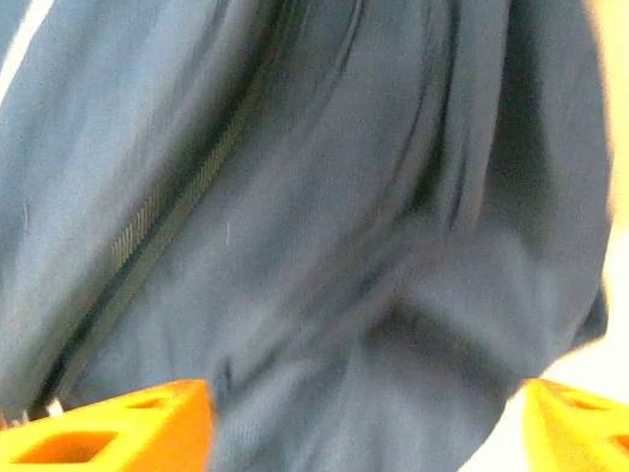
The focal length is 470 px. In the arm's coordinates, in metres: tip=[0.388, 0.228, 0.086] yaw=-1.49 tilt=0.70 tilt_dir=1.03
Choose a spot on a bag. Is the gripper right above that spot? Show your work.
Bag: at (342, 187)
Where the gripper would land: (466, 337)
Offset right in the picture ≈ -0.028 m
Offset up in the picture ≈ 0.042 m
Picture right, in the arm's axes = (cos(yaw), sin(yaw)) = (cos(-1.49), sin(-1.49)) = (0.081, -0.997)
Picture up, in the arm's axes = (-sin(yaw), cos(yaw)) = (0.997, 0.081)
Move = offset right · picture right + offset up · picture up = -0.028 · (0.081, -0.997) + 0.042 · (0.997, 0.081) = (0.040, 0.031) m
Goal = tip + move = (0.388, 0.228) + (0.040, 0.031) = (0.428, 0.259) m
Length of the move = √(0.040² + 0.031²) = 0.051 m
Lined up (within 0.02 m)? 0.051 ≥ 0.02, so no
